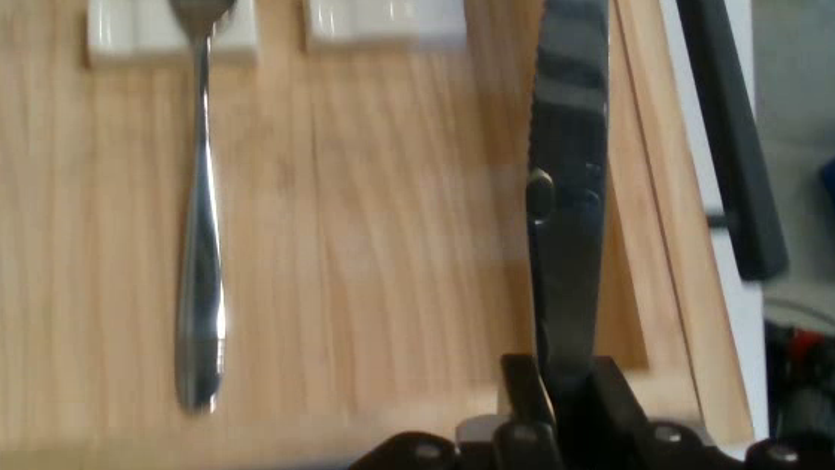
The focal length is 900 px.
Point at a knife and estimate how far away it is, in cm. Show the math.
Pixel: (568, 102)
Edge pixels: (529, 159), (605, 162)
Apparent size = √((605 - 529)² + (162 - 159)²) = 76 px
Physical size ≈ 1.4 cm
Depth = focal length × physical size / apparent size = 900 × 1.4 / 76 = 16.6 cm
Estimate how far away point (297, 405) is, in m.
0.386
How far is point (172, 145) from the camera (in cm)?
41.1
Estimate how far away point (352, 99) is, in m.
0.430
